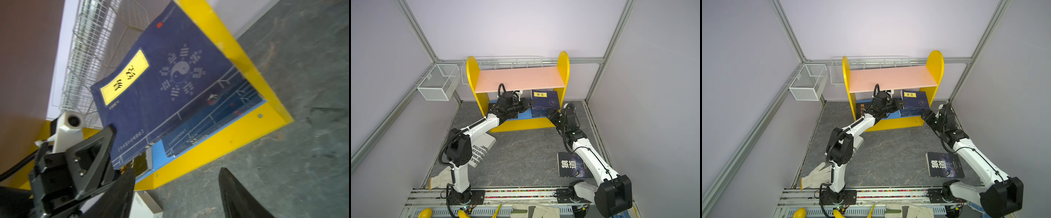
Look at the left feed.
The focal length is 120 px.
Cam view up-or-down from the gripper axis for the navy book seen at (169,84):
Up
the navy book seen at (169,84) distance along gripper axis:
8.0 centimeters
sideways alignment to the navy book seen at (169,84):
Left 0.6 centimeters
